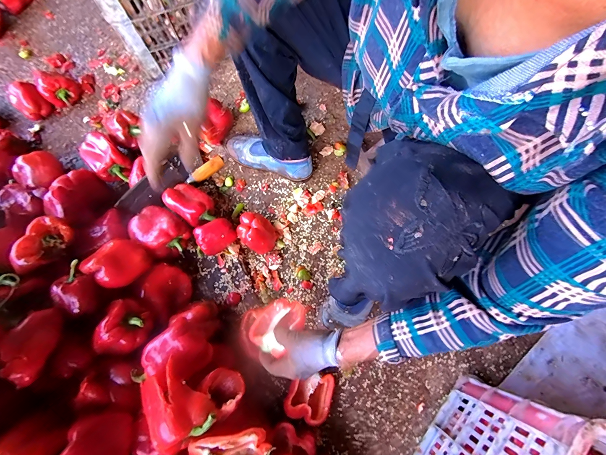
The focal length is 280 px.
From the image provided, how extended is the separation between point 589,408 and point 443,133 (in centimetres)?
70.2

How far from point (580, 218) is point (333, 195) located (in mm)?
537

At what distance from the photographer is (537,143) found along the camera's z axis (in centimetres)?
19.9

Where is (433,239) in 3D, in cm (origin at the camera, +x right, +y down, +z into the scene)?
(9.1, 0.9, 19.6)

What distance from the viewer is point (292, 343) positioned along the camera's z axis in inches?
16.85

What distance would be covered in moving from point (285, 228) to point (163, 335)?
33.9cm

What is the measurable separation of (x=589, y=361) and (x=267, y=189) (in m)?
0.806

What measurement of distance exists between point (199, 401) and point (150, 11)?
832 millimetres

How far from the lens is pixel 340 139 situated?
75.9cm

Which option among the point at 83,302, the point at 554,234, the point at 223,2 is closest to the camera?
the point at 554,234

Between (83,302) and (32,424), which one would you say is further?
(83,302)

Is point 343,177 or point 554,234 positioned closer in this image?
point 554,234

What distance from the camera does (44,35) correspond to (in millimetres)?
903

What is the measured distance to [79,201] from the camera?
601 mm

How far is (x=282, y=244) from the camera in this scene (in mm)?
679

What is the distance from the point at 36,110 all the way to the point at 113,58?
262mm

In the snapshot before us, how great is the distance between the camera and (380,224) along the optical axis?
0.675ft

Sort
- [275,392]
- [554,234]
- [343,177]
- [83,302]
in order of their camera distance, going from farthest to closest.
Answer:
1. [343,177]
2. [275,392]
3. [83,302]
4. [554,234]

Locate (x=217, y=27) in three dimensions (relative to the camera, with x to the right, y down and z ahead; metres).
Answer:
(-0.104, -0.242, 0.341)

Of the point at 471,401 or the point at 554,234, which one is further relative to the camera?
the point at 471,401

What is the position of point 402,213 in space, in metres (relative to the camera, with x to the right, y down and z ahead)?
(0.070, -0.010, 0.197)

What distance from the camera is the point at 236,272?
0.646m

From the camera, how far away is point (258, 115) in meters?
0.601
